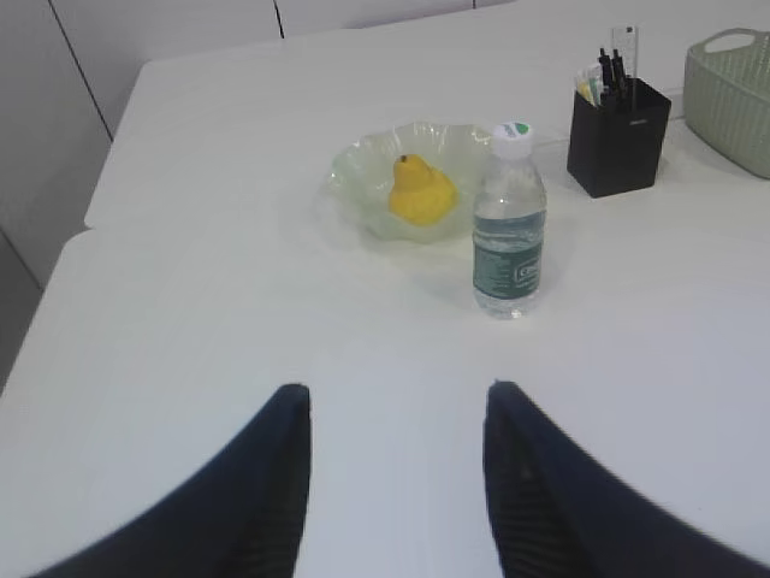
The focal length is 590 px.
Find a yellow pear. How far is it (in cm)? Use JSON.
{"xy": [424, 195], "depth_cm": 61.8}
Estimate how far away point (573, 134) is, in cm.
68.7
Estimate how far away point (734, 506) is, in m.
0.39
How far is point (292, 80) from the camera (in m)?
1.04
